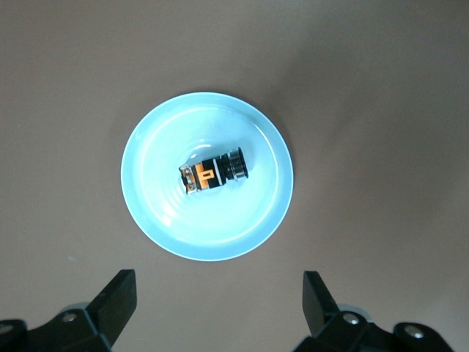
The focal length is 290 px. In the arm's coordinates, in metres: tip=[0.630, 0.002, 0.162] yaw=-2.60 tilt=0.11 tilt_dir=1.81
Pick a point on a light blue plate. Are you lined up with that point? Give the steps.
Light blue plate: at (220, 223)
Where the gripper would land: (232, 206)
Offset right in the picture ≈ -0.014 m
Offset up in the picture ≈ -0.020 m
Picture right, in the arm's axes = (cos(yaw), sin(yaw)) = (cos(-2.60), sin(-2.60)) = (-0.857, -0.516)
Picture up, in the arm's axes = (-sin(yaw), cos(yaw)) = (0.516, -0.857)
Move = offset right · picture right + offset up · picture up = -0.014 · (-0.857, -0.516) + (-0.020) · (0.516, -0.857) = (0.002, 0.024) m
Goal = tip + move = (0.630, 0.002) + (0.002, 0.024) = (0.632, 0.026) m
Distance to move = √(0.002² + 0.024²) = 0.024 m
Lined up (within 0.02 m)? 0.024 ≥ 0.02, so no
